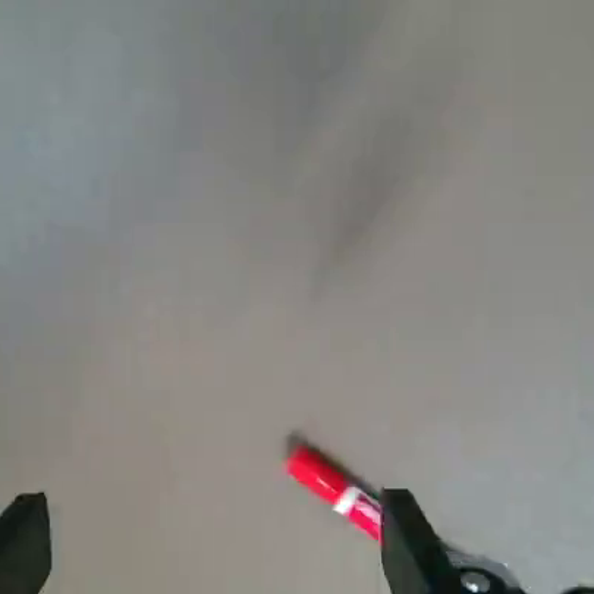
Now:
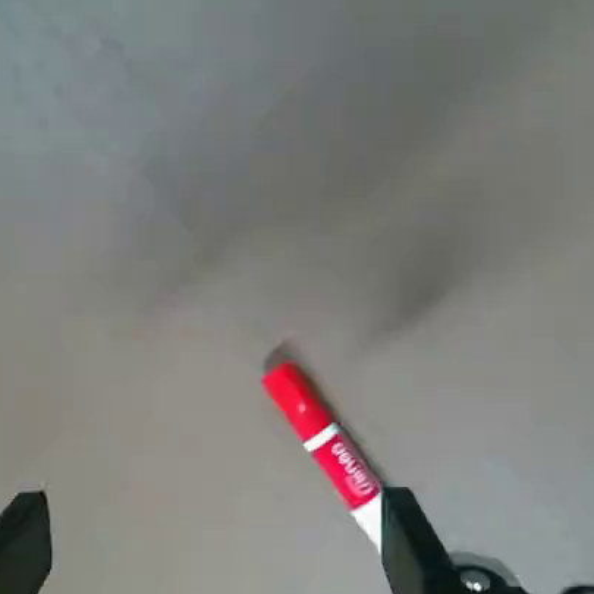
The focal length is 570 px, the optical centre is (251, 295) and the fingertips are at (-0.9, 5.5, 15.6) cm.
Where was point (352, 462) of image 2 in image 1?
[376, 514]
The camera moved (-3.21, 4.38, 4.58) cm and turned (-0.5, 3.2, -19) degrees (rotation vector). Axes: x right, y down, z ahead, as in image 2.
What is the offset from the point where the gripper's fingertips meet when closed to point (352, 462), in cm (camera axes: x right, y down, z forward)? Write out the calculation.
Same point in image 1: (376, 514)
Lens distortion: small
Corrected for the turn = (376, 514) rotated by (0.5, -3.2, 19) degrees = (267, 530)
Shift in x = 267 - 352 = -85 px
Pixels from centre = 267 - 251 = 16 px
Depth = (focal length × move right - pixels from centre × move ahead) / shift = (570 × (-3.21) - 16 × 4.58) / (-85) = (-1829.7 - 73.28) / (-85) = -1902.98 / (-85) = 22.4 cm
Right of the camera = (x - centre x) × depth / focal length = (352 - 251) × 22.4 / 570 = 4.0 cm
Down from the camera = (y - centre y) × depth / focal length = (462 - 295) × 22.4 / 570 = 6.6 cm
From the fingertips = (right, down, depth) - fingertips = (4.0, 6.6, 22.4) - (-0.9, 5.5, 15.6) = (4.9, 1.1, 6.8) cm
Would the fingertips close on that exact spot? no
